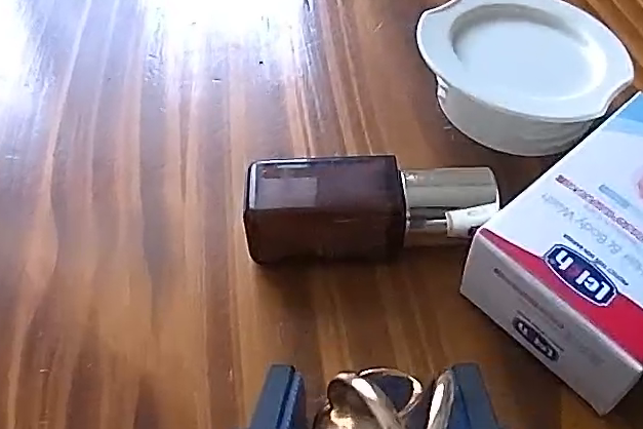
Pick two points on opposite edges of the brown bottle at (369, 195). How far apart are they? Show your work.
Physical size ≈ 2.4 cm
Edge pixels: (368, 156), (373, 257)
Size in pixels = √((373 - 368)² + (257 - 156)²) = 101 px
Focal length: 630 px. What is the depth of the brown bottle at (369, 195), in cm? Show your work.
Distance = focal length · physical size / size in pixels = 630 · 2.4 / 101 = 15.0 cm
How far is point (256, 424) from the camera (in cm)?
9.9
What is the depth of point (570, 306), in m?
0.119
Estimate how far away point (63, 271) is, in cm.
14.9
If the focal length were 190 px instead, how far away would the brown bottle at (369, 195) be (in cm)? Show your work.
Distance = focal length · physical size / size in pixels = 190 · 2.4 / 101 = 4.5 cm
